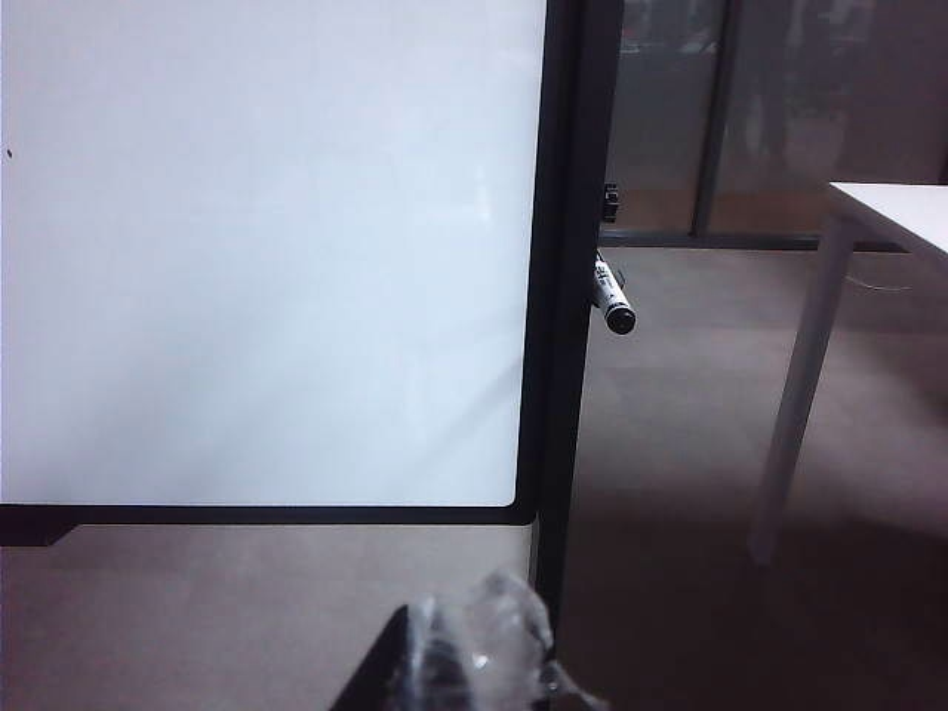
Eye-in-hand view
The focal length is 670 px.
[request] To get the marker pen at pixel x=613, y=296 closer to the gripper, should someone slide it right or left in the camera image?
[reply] left
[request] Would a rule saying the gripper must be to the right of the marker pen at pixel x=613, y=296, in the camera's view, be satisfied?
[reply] no
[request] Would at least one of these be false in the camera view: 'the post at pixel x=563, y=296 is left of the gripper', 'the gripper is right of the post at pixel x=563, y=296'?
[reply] yes
